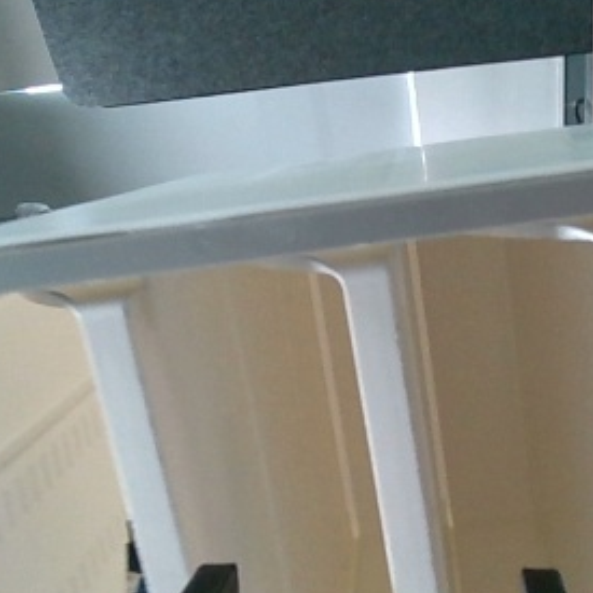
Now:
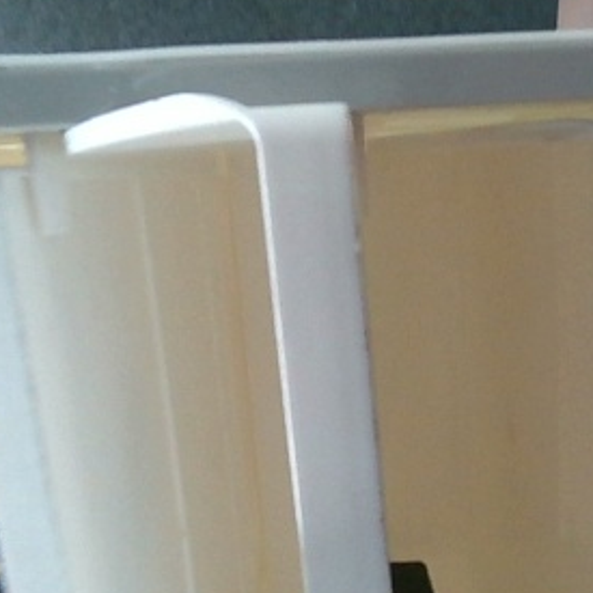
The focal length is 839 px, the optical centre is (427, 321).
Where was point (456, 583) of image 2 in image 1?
[506, 562]
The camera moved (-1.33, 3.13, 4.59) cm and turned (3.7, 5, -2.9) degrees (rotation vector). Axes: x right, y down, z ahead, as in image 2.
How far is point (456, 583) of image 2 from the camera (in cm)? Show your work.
In image 1: (506, 562)
Lens distortion: small
Without the rotation = (506, 562) rotated by (-3.7, -5, 2.9) degrees = (420, 623)
Disparity in y = 623 - 583 = 40 px
Pixels from centre = 623 - 321 = 302 px
Depth = (focal length * move down - pixels from centre * move ahead) / disparity = (839 * 3.13 - 302 * 4.59) / 40 = (2626.07 - 1386.18) / 40 = 1239.89 / 40 = 31.0 cm
